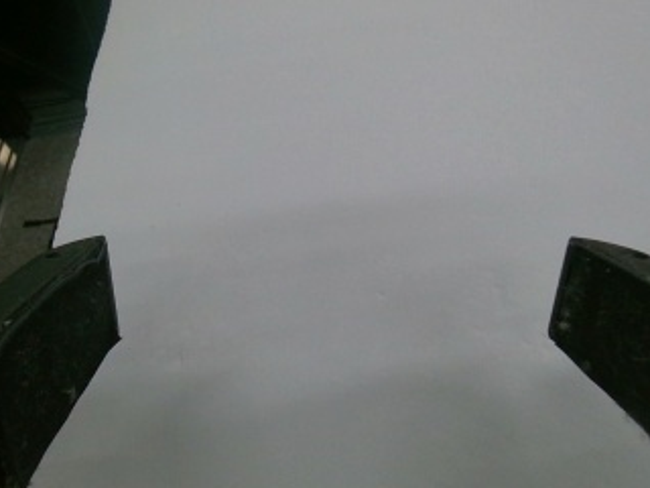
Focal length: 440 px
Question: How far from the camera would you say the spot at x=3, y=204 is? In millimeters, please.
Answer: Around 1045 millimeters.

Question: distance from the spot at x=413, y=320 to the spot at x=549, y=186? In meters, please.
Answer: Around 0.073 meters.

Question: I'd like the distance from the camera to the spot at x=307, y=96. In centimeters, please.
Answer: Around 19.7 centimeters.

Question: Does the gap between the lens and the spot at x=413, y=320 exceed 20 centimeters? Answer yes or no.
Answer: No.

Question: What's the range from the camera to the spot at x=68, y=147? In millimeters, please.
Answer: Around 1148 millimeters.

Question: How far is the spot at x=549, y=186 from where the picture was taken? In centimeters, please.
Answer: Around 16.2 centimeters.

